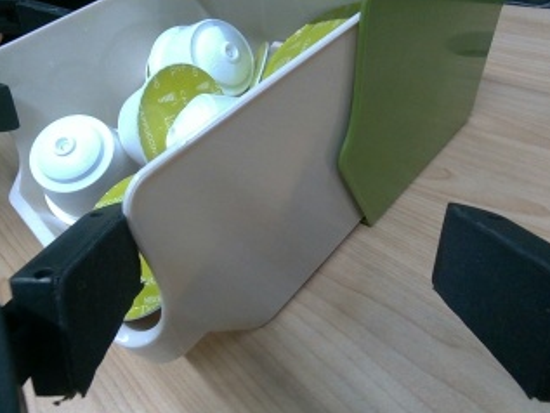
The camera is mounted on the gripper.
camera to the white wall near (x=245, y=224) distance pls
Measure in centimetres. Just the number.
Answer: 11
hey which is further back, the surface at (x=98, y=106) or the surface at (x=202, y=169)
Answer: surface at (x=98, y=106)
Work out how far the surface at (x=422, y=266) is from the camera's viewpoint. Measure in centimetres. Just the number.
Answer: 19
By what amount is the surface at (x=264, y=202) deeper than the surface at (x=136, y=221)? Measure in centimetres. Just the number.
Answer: 4
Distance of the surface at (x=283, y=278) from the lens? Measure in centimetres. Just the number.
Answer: 16
